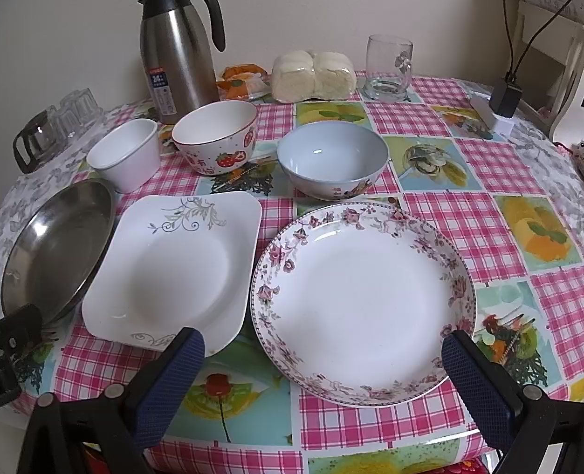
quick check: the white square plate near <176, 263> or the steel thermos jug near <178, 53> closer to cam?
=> The white square plate
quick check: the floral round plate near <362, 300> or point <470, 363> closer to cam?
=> Point <470, 363>
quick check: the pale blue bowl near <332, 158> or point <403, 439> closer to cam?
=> Point <403, 439>
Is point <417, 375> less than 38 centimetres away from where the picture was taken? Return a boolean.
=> True
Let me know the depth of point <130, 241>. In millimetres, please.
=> 277 millimetres
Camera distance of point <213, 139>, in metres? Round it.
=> 0.39 metres
